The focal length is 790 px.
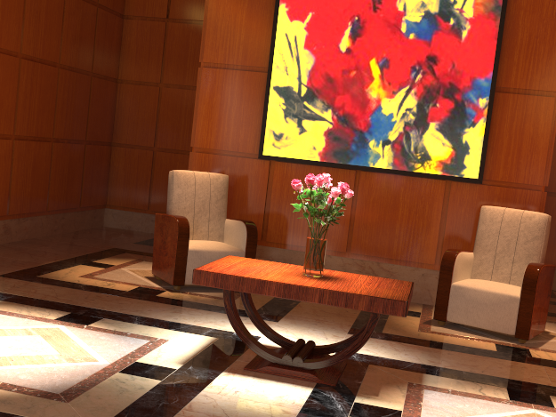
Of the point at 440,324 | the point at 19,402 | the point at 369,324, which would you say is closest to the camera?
the point at 19,402

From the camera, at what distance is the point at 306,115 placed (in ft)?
23.5

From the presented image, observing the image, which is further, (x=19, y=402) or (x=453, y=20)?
(x=453, y=20)

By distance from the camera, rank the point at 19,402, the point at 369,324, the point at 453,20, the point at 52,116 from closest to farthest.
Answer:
the point at 19,402
the point at 369,324
the point at 453,20
the point at 52,116

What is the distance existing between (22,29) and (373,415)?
554 centimetres

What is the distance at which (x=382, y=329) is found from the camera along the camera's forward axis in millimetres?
5859

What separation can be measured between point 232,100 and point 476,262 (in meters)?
2.66

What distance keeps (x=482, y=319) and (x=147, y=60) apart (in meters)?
5.63

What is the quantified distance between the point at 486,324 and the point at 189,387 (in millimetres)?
2908

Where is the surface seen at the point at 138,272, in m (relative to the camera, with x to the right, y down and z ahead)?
(-1.26, 0.58, 7.05)

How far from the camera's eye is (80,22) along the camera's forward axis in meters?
8.76

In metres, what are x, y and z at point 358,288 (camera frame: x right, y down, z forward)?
(0.43, 0.44, 4.30)

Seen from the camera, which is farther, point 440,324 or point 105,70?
point 105,70

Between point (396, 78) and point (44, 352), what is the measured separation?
4073 mm

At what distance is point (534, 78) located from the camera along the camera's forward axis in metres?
6.81

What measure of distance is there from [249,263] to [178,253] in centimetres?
173

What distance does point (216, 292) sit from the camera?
655 centimetres

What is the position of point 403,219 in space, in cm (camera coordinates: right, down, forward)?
(112, 10, 710)

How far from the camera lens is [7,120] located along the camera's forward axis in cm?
754

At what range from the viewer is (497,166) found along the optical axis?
691cm

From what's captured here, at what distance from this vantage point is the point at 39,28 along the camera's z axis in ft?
26.0

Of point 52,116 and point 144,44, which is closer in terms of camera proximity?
point 52,116

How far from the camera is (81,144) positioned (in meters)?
9.15
